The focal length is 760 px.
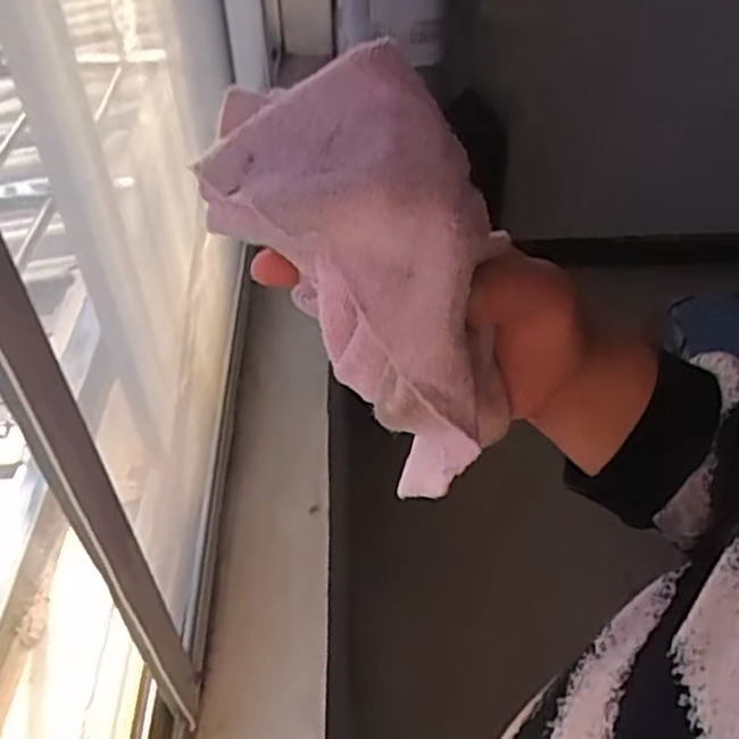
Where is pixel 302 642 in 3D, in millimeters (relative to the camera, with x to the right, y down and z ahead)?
(-51, 208, 574)

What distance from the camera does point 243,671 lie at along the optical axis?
55.0 cm

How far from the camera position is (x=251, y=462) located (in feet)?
2.238

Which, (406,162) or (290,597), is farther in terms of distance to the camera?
(290,597)

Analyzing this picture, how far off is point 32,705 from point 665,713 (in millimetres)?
489

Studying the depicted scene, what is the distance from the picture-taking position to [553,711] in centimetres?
22.4

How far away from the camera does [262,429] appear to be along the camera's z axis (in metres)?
0.697

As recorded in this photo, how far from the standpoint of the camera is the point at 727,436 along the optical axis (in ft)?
1.099

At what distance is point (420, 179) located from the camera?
231mm

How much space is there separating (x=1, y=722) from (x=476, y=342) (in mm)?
467

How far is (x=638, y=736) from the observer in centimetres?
19.4

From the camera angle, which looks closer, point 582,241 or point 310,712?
point 310,712

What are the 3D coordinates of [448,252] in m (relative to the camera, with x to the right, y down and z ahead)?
(0.024, -0.036, 0.233)

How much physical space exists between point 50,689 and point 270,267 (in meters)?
0.421

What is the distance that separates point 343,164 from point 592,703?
0.174 meters

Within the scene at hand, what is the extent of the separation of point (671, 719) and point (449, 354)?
12.1 cm

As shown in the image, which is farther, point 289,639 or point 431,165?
point 289,639

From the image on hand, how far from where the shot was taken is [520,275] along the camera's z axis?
27.1 centimetres

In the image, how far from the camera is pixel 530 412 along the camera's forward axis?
0.350 meters

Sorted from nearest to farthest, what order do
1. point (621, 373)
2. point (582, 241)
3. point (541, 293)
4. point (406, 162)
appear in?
point (406, 162)
point (541, 293)
point (621, 373)
point (582, 241)

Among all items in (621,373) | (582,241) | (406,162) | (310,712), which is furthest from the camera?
(582,241)

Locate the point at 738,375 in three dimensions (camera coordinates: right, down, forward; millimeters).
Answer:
(168, 3, 343)

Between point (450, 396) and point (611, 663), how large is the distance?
0.096m
